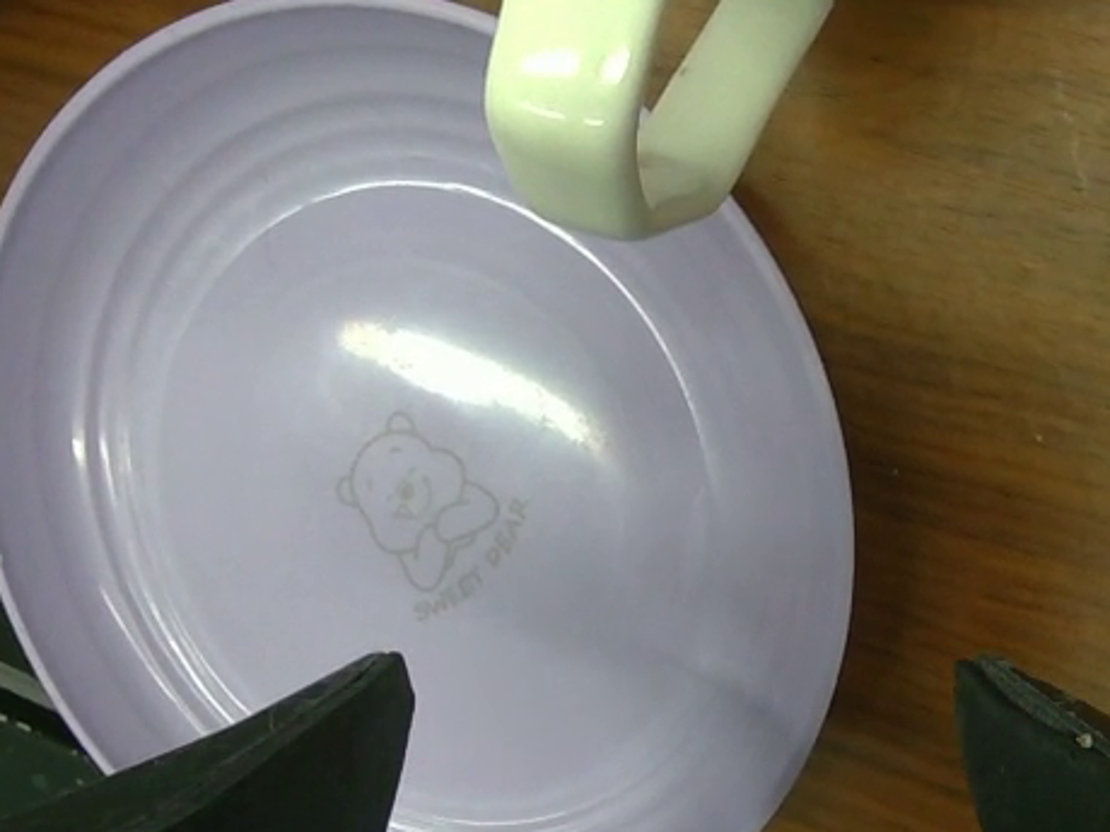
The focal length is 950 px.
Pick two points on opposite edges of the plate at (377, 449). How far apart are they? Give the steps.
True size ~ 19.2 cm
Edge pixels: (18, 176), (795, 777)
Size in the image = sqrt((795 - 18)**2 + (777 - 176)**2) = 982 px
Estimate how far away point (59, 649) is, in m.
0.224
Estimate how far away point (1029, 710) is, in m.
0.119
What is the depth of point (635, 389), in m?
0.191
